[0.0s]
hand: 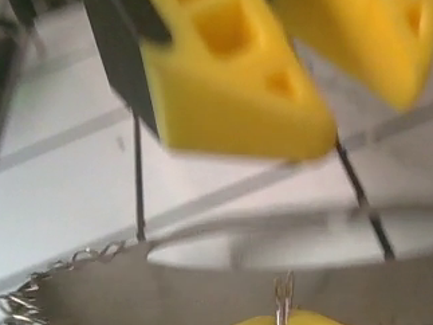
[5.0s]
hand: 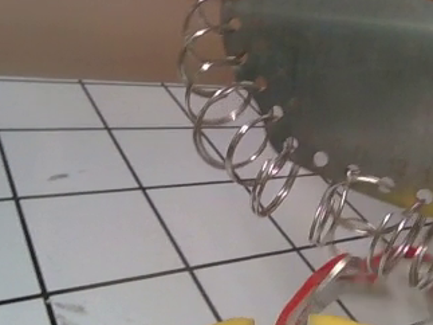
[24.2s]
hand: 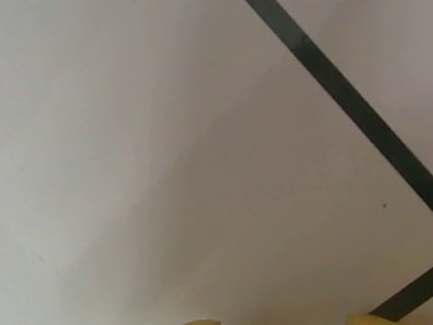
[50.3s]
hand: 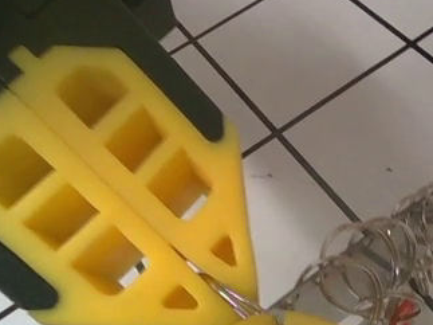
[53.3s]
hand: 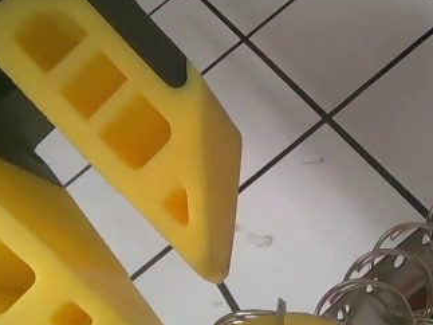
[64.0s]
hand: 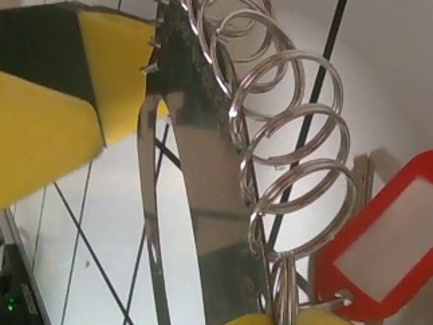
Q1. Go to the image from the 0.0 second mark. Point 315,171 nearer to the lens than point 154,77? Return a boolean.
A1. false

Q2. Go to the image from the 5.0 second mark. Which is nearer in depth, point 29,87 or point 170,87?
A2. point 29,87

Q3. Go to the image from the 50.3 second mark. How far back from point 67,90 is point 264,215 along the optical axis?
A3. 172 mm

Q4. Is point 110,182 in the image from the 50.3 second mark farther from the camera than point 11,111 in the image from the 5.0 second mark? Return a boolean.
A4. false

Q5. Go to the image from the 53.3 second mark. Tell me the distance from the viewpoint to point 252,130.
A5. 317 mm

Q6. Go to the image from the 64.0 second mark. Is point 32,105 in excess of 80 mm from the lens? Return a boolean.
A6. true

